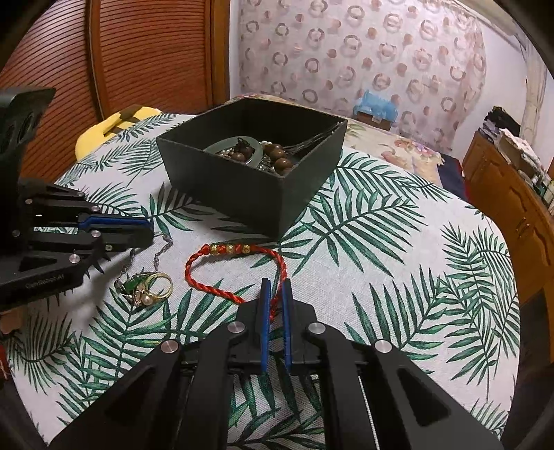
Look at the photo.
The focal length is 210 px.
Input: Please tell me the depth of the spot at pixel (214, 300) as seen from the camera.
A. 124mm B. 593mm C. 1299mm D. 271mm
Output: A.
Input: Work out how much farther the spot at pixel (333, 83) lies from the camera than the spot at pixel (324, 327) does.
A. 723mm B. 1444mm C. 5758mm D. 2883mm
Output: B.
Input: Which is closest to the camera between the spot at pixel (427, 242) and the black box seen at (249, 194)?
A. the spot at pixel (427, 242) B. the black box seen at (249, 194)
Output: B.
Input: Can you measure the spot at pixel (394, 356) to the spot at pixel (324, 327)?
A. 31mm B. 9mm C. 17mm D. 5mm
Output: A.
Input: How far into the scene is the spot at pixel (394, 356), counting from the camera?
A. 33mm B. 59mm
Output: B.
